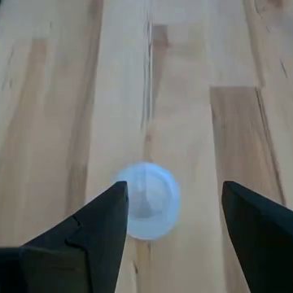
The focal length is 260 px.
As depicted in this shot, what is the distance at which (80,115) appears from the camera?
19.7 centimetres

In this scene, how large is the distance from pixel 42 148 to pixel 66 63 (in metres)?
0.074

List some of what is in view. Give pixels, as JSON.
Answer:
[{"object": "pale blue-white bottle", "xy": [146, 200]}]

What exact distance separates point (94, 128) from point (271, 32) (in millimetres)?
168

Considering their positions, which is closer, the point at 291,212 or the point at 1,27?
the point at 291,212

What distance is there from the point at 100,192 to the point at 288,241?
13.1 centimetres

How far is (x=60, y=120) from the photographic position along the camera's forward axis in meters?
0.196

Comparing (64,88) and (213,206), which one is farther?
(64,88)

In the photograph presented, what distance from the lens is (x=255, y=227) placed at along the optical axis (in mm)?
77

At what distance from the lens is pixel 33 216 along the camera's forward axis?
0.564 ft

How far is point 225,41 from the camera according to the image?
21.6cm

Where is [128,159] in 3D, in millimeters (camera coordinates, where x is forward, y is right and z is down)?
(183, -12, 9)

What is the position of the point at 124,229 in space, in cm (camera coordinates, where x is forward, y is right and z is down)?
(9.6, -0.8, 3.0)

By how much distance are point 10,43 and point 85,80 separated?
0.257ft

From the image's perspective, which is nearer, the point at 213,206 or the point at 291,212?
the point at 291,212

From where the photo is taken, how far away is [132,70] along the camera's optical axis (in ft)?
0.688

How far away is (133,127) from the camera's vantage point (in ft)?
0.629

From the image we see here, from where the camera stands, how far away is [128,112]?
19.6cm
